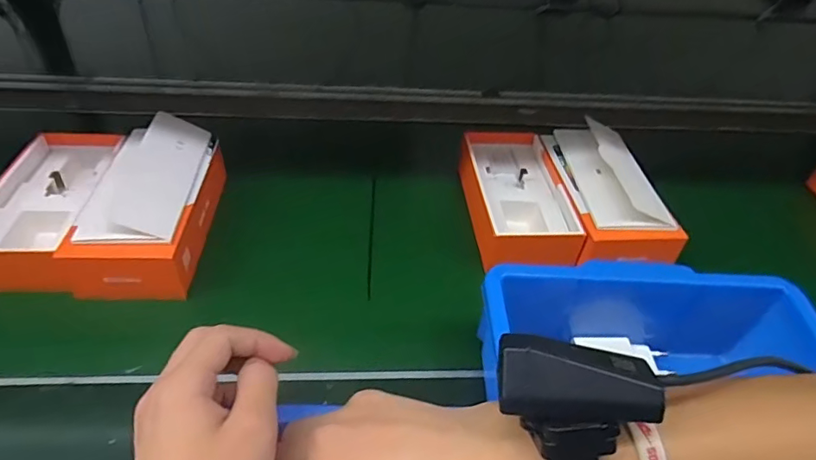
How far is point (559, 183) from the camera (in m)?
0.535
